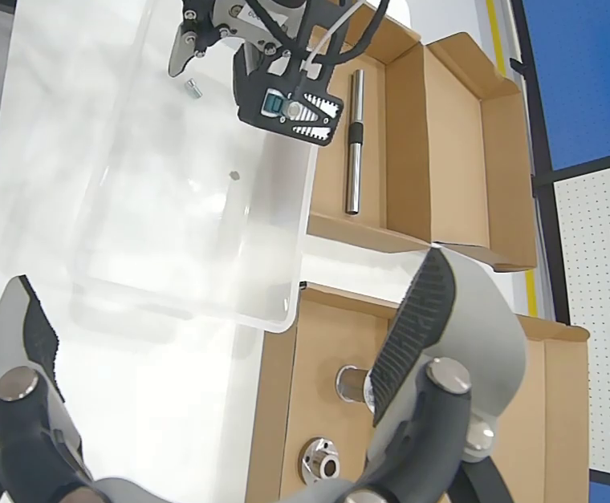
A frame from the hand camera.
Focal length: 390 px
Depth check: is the spot at pixel (599, 404) in front of the spot at pixel (221, 61) from the camera's point of view?
Nope.

Give the depth of the spot at pixel (45, 184) relative to the camera. Use a full sentence.
The camera sees the spot at pixel (45, 184) at a depth of 11.5 inches.

Taking depth into account, what's the distance between the spot at pixel (58, 296) and the spot at pixel (14, 163)? Use a full sentence.
The distance separating the spot at pixel (58, 296) and the spot at pixel (14, 163) is roughly 4.6 inches.

Which is farther from the spot the photo was taken from, the spot at pixel (381, 287) or the spot at pixel (21, 127)? Use a full sentence.
Given the spot at pixel (381, 287) and the spot at pixel (21, 127), the farther one from the lens is the spot at pixel (381, 287).

Please give distance of the spot at pixel (599, 404) from the spot at pixel (21, 127). Use a full sentence.
The Euclidean distance from the spot at pixel (599, 404) to the spot at pixel (21, 127) measures 56.6 inches.

Say the depth of the spot at pixel (58, 296). Use a full sentence.
From where the picture was taken, the spot at pixel (58, 296) is about 11.5 inches away.

Is the spot at pixel (14, 163) in excess of 7.8 inches from the lens?
Yep.

